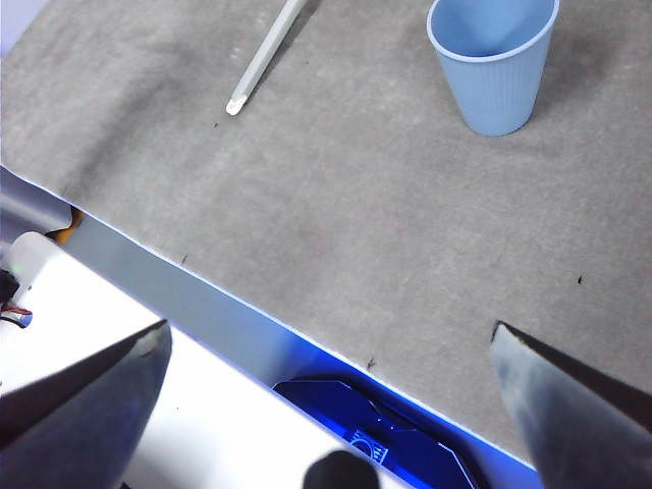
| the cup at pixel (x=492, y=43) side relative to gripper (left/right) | Right |
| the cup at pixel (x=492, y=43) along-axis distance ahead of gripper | 11 inches |
